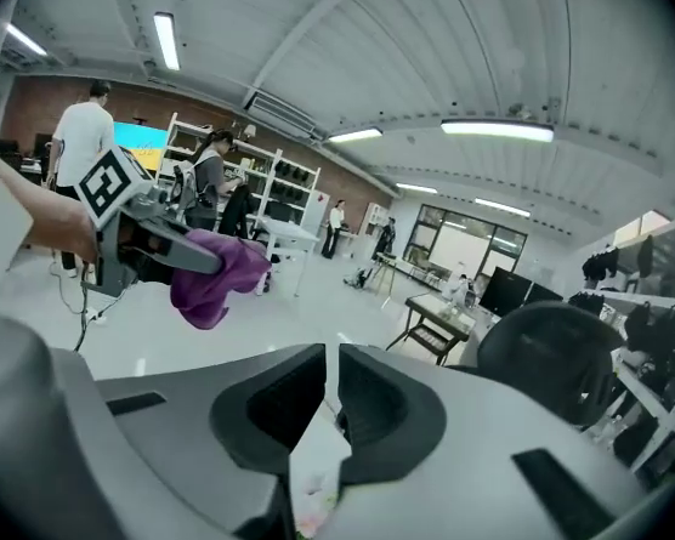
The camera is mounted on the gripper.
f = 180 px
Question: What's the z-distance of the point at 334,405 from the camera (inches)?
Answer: ~42.4 inches.

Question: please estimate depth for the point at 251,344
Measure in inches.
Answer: ~52.5 inches.

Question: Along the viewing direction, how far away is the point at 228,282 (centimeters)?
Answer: ~20.4 centimeters.

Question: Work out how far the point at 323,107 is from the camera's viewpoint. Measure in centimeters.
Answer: ~254.8 centimeters.

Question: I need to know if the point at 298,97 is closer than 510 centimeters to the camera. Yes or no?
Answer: Yes.

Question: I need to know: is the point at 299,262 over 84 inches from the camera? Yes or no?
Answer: Yes.

